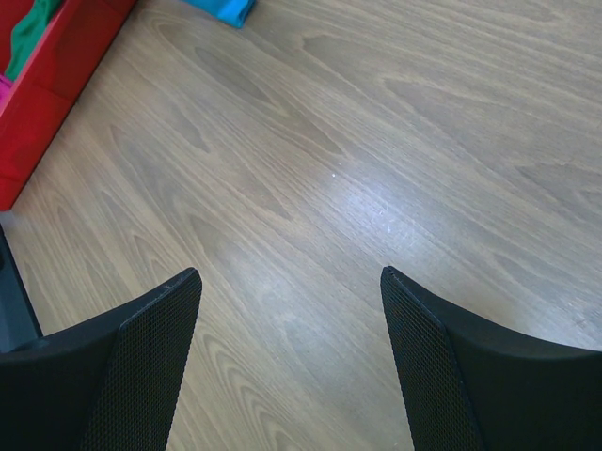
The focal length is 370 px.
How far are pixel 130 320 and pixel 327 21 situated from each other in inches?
14.17

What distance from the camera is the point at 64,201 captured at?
0.505 m

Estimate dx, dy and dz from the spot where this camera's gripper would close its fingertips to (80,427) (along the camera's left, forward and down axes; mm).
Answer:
(37, -78, 19)

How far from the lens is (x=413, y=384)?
0.109 meters

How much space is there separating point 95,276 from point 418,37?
429 mm

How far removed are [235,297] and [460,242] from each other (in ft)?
0.644

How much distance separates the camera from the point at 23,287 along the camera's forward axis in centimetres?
50.6

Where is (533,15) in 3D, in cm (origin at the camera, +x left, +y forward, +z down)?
(-17.2, 27.3, -15.9)

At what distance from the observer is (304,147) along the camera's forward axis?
340 mm

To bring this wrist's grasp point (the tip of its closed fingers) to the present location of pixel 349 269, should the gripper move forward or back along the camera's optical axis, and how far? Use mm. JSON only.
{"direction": "forward", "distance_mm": 144}

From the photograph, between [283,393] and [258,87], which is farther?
[258,87]

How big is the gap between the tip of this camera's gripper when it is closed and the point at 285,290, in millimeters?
170

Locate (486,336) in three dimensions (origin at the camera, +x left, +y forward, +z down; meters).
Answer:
(-0.040, 0.079, 0.024)

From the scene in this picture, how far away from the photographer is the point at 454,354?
0.078 metres

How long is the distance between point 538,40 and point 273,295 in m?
0.284

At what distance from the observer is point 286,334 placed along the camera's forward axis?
1.000ft

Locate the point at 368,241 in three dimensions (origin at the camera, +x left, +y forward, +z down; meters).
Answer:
(-0.051, 0.291, 0.011)

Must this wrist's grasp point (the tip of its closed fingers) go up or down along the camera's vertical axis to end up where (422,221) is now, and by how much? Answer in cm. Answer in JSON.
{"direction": "up", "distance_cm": 2.4}

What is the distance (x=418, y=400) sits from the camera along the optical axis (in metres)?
0.104

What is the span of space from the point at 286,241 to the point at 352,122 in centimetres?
11.9

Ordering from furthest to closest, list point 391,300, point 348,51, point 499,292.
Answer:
1. point 348,51
2. point 499,292
3. point 391,300

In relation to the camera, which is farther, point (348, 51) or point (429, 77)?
point (348, 51)

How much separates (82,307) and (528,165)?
0.477 meters

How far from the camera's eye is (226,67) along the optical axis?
1.363 feet

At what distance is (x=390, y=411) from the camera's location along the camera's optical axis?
255 mm

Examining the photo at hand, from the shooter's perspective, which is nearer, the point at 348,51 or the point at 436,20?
the point at 436,20

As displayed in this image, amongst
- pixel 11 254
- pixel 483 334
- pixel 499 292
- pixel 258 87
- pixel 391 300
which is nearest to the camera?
pixel 483 334
